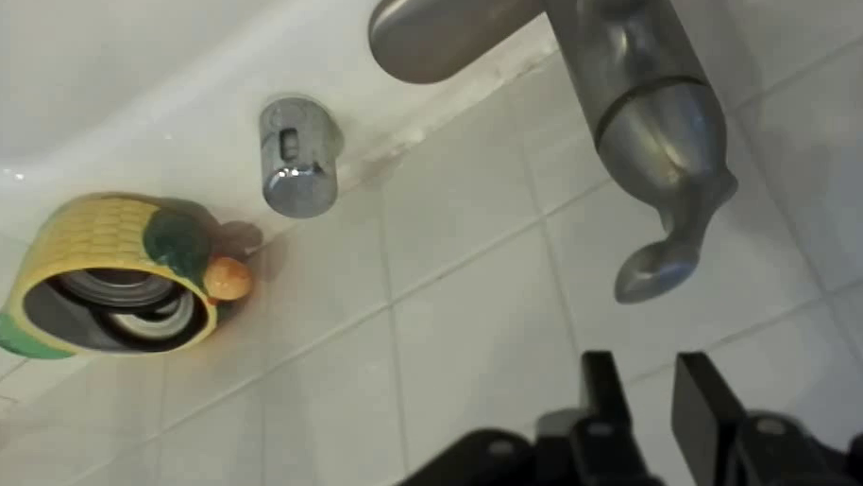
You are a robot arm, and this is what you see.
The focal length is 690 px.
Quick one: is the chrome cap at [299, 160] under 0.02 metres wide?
no

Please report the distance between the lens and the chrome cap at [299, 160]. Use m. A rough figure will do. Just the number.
0.40

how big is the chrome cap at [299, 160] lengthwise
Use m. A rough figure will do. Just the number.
0.08

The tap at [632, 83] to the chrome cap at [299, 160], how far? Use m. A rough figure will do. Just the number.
0.22

